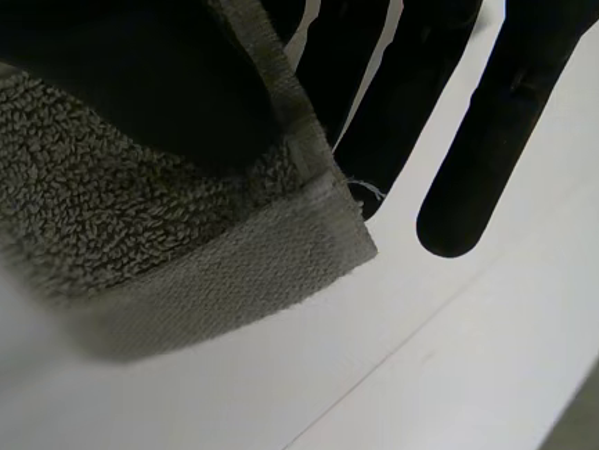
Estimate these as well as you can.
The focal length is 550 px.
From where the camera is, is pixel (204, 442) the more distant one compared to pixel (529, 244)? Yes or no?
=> no
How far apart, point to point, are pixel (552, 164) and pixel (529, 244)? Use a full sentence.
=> The vector from pixel (552, 164) to pixel (529, 244) has a length of 7.2 cm.
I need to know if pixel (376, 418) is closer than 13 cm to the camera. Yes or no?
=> no
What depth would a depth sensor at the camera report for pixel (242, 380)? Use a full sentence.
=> The z-distance from the camera to pixel (242, 380) is 21.0 cm.
